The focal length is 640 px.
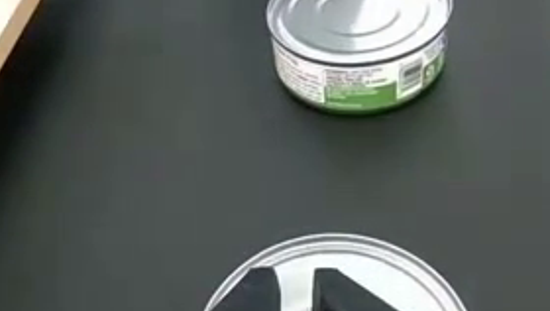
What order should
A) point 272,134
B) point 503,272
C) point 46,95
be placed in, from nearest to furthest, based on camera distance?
1. point 503,272
2. point 272,134
3. point 46,95

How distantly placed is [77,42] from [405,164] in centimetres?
21.0

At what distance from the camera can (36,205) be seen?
287mm

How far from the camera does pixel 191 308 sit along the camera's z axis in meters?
0.240

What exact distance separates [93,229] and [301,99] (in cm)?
11.5

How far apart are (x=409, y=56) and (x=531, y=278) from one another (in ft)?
0.353

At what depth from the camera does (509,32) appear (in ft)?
1.090

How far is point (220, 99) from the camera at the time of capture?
1.061 ft

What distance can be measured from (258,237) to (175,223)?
37 millimetres

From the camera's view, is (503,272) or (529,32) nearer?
(503,272)

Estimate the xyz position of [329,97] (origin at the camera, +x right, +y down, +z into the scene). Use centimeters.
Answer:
(2.4, -2.6, 29.7)

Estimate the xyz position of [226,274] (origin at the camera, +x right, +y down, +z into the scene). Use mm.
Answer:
(-19, 47, 250)

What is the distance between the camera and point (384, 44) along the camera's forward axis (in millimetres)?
288

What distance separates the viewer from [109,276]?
0.837 ft

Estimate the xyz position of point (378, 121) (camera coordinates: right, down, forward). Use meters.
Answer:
(0.047, -0.015, 0.300)

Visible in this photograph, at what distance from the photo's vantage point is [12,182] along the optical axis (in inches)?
11.81

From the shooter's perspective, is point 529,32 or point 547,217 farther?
point 529,32

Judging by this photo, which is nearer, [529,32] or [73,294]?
[73,294]

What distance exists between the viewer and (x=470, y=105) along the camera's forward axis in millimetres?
300

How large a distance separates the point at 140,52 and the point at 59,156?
8.4 cm

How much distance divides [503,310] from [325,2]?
16.4 cm

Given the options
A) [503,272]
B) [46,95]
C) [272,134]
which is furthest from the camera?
[46,95]

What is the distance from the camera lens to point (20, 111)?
33.7 cm
